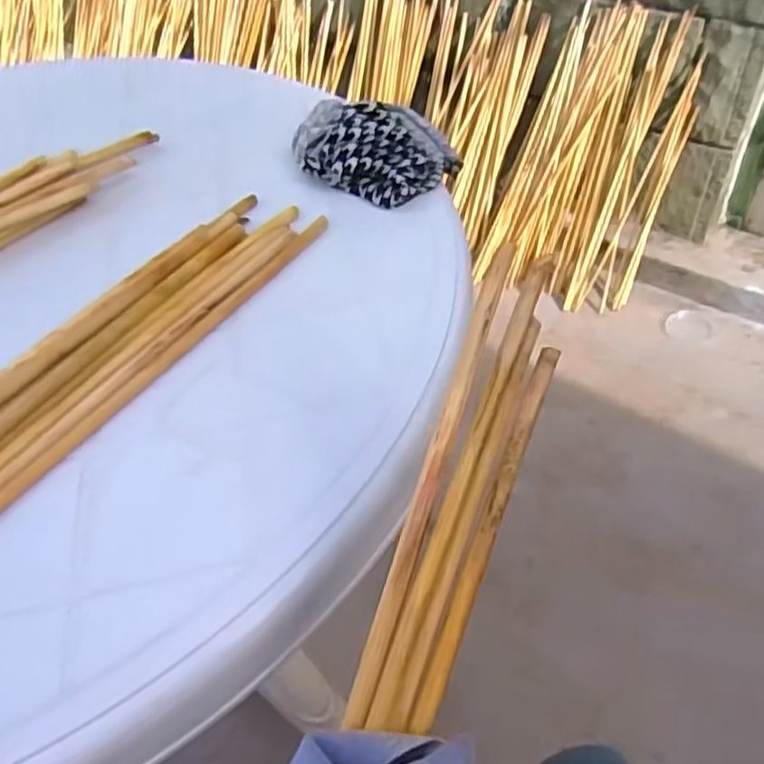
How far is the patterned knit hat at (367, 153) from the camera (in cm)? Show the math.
Edges: (308, 114), (455, 176)
True span ≈ 15.2 cm
Apparent span = √((455 - 308)² + (176 - 114)²) = 160 px
Focal length ≈ 690 px
Depth = focal length × true span / apparent span = 690 × 15.2 / 160 = 65.5 cm
